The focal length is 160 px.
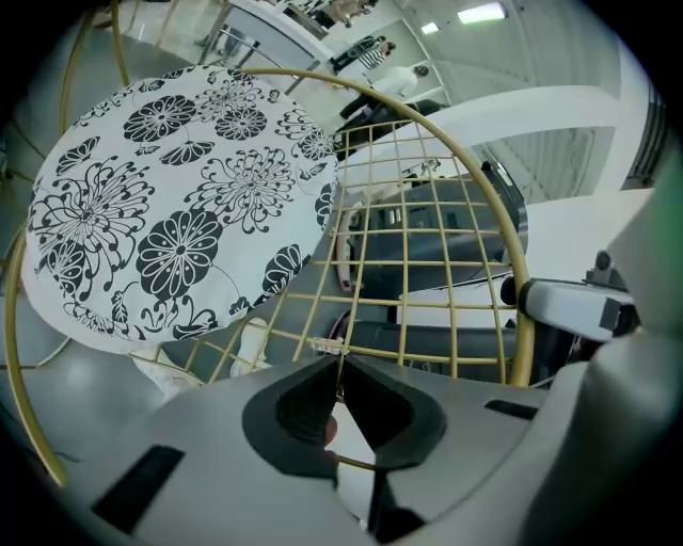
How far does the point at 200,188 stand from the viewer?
129 millimetres

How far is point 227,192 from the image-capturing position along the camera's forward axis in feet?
0.472

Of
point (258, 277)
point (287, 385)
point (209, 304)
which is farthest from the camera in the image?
point (258, 277)

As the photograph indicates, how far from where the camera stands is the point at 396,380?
2.64 inches

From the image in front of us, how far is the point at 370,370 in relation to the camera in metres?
0.081

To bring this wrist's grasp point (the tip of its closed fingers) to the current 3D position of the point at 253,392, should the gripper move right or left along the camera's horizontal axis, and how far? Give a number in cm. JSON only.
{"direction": "left", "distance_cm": 4.5}

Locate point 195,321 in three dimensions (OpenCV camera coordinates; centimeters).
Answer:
(-11.5, 3.7, 10.0)

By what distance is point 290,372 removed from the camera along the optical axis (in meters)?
0.076

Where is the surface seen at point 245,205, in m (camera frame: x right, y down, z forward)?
(-0.102, -0.076, 0.152)

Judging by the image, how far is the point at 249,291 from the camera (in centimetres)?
13.1

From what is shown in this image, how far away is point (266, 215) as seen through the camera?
0.162 m

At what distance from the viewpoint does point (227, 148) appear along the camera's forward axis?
5.91 inches

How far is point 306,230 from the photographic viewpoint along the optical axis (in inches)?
6.69

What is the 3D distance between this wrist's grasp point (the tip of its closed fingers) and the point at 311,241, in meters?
0.113

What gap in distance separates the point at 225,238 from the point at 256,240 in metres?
0.030

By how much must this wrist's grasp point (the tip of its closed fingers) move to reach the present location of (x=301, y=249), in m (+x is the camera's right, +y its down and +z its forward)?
(-0.049, -0.080, 0.053)

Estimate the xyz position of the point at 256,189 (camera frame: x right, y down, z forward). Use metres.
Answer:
(-0.098, -0.100, 0.162)

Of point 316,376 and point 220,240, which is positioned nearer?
point 316,376

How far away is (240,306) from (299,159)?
207mm

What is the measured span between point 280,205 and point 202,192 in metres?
0.089

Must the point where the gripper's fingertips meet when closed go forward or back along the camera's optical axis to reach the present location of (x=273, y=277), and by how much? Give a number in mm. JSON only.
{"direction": "forward", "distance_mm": 34}

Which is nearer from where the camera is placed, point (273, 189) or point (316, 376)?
point (316, 376)

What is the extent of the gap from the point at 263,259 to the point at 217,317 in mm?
66

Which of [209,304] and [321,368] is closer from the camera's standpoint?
[321,368]

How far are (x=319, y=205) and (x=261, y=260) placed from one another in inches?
3.55

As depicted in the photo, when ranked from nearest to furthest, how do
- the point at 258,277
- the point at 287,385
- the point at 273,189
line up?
the point at 287,385
the point at 258,277
the point at 273,189

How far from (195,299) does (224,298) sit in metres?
0.025
